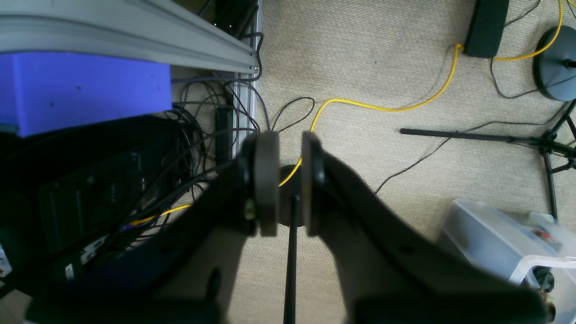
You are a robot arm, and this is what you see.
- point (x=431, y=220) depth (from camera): 853 millimeters
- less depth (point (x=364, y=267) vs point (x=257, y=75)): point (x=364, y=267)
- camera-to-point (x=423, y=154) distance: 777 millimeters
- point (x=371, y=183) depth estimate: 815 millimeters
